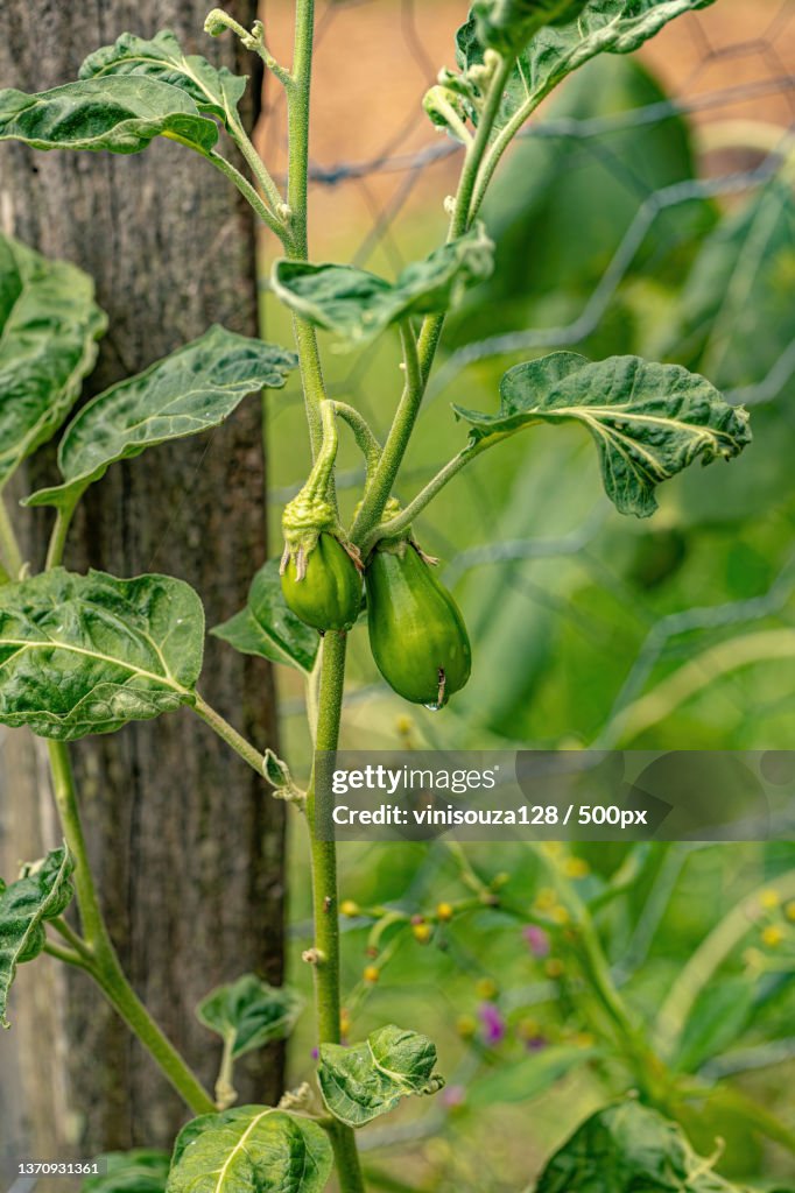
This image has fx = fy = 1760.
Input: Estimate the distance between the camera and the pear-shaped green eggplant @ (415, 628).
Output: 644 millimeters
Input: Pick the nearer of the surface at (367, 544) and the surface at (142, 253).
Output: the surface at (367, 544)
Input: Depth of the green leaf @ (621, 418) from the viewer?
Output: 639 millimeters
